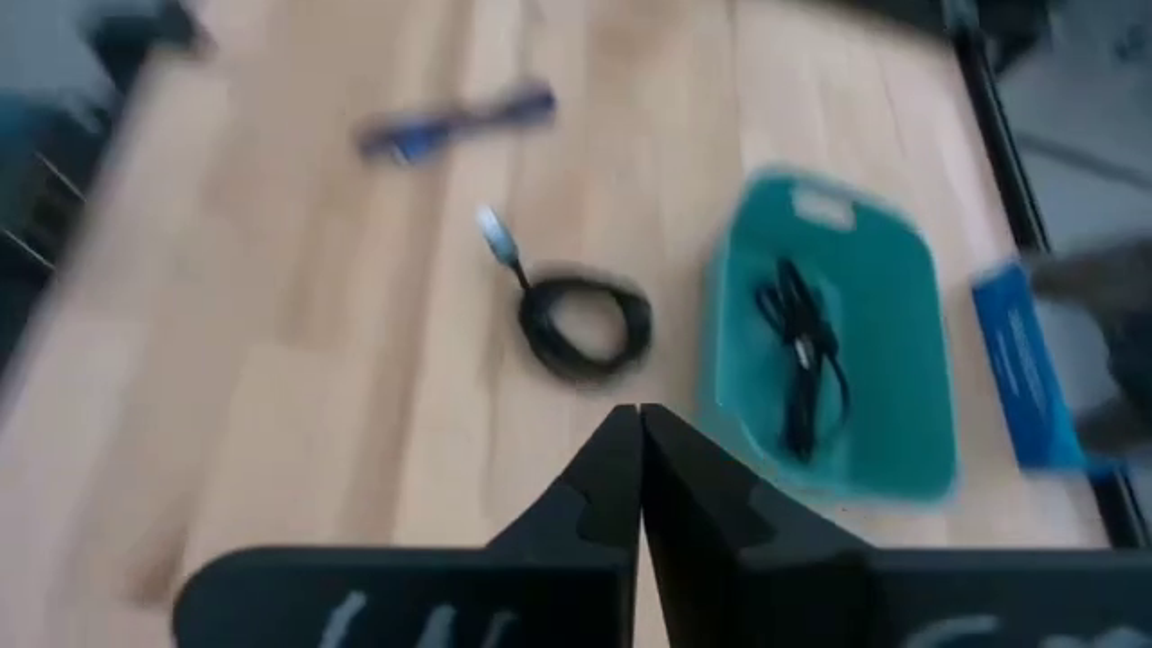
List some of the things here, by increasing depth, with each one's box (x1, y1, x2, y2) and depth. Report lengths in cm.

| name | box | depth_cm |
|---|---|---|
| black bundled cable | [477, 207, 652, 383] | 35.3 |
| blue screwdriver | [358, 83, 556, 166] | 39.0 |
| black coiled cable | [754, 259, 850, 463] | 40.2 |
| teal plastic bin | [698, 173, 958, 502] | 42.1 |
| blue box | [972, 263, 1116, 472] | 43.6 |

